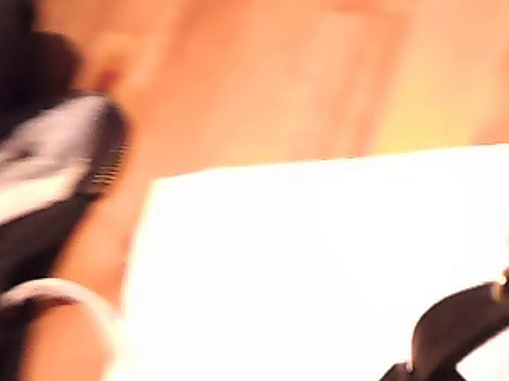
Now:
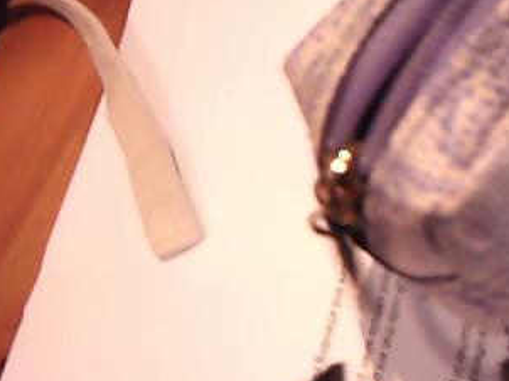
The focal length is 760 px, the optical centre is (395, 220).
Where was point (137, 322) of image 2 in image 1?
out of view
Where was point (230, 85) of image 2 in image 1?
[201, 337]
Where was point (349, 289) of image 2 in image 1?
out of view
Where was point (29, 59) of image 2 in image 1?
[59, 338]
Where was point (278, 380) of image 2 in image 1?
out of view
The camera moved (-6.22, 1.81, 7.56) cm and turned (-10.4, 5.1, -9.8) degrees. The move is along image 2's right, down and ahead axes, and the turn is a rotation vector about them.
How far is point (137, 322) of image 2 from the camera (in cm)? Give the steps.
Same point in image 1: out of view, so can't triangulate
Estimated depth: about 23.2 cm
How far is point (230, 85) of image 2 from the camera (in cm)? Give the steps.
Same point in image 1: (201, 337)
Lens distortion: small
Without the rotation = (201, 337) rotated by (10.4, -5.1, 9.8) degrees = (123, 159)
Shift in x = 123 - 230 = -107 px
Pixels from centre = 123 - 395 = -272 px
Depth = (focal length * move right - pixels from centre * move ahead) / shift = (760 * (-6.22) - (-272) * 7.56) / (-107) = (-4727.2 - (-2056.32)) / (-107) = -2670.88 / (-107) = 25.0 cm
